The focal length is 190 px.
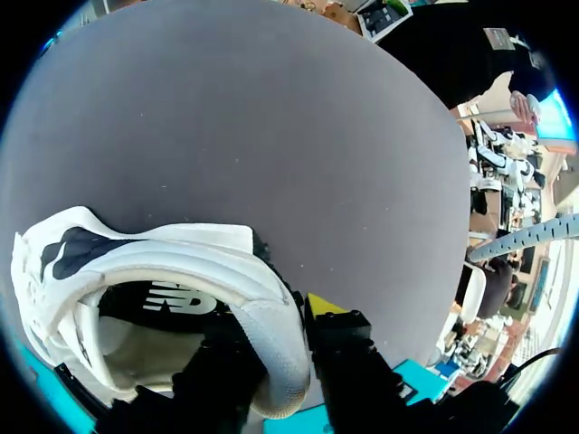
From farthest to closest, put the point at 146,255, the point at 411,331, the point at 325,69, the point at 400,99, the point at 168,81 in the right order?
1. the point at 411,331
2. the point at 400,99
3. the point at 325,69
4. the point at 168,81
5. the point at 146,255

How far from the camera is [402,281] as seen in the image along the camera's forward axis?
0.240 m

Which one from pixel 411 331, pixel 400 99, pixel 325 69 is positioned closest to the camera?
pixel 325 69

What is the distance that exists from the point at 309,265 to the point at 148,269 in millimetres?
142

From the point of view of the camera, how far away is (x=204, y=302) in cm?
9.7

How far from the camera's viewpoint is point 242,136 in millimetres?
146

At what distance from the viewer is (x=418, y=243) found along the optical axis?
0.248 m

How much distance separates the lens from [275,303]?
0.238 ft

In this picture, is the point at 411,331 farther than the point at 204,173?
Yes

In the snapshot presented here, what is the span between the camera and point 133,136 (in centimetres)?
11.0

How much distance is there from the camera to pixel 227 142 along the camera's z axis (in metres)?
0.142

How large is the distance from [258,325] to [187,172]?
0.407ft

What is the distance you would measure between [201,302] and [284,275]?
0.087 metres

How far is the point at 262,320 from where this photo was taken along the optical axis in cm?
6.6

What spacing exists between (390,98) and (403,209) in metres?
0.168

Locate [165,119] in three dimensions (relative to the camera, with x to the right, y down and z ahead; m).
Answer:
(-0.103, -0.085, 0.119)

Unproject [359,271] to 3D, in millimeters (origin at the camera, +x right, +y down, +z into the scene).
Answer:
(82, 57, 203)

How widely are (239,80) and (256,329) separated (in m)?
0.190

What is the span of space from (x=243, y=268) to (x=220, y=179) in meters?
0.091

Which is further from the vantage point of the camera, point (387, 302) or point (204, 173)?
point (387, 302)

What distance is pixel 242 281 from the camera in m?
0.072

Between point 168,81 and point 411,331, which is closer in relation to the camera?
point 168,81

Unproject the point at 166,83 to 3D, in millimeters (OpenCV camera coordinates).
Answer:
(-111, -126, 114)
